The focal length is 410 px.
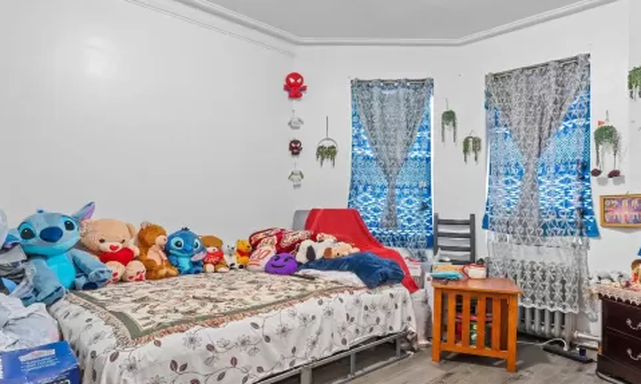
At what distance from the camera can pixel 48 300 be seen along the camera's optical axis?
2.11m

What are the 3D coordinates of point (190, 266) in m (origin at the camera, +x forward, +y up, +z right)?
(2.97, -0.56, -0.97)

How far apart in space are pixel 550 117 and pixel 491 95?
551 millimetres

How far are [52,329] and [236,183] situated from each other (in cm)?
206

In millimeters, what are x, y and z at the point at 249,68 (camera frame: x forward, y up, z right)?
(3842, 1147, -675)

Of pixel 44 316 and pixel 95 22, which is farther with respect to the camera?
pixel 95 22

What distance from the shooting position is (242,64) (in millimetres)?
3786

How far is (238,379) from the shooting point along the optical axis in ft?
6.42

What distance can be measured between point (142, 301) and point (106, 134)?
143 cm

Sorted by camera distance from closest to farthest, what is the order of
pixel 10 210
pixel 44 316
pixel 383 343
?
pixel 44 316 → pixel 10 210 → pixel 383 343

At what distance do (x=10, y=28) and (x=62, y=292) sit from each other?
1705 millimetres

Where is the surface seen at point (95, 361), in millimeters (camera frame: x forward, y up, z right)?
(1626, -705, -933)

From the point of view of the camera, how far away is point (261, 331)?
81.0 inches

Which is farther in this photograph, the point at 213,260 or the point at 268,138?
the point at 268,138

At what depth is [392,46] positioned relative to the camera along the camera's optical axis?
4.13 meters

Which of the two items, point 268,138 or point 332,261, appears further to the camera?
point 268,138

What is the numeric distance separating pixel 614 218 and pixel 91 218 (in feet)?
12.6

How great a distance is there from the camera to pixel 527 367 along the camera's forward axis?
9.28 ft

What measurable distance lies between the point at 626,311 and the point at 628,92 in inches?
63.9

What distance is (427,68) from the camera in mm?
4104

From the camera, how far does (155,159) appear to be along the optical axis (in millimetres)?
3198

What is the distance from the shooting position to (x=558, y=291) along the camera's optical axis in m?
3.25

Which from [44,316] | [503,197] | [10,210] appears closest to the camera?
[44,316]
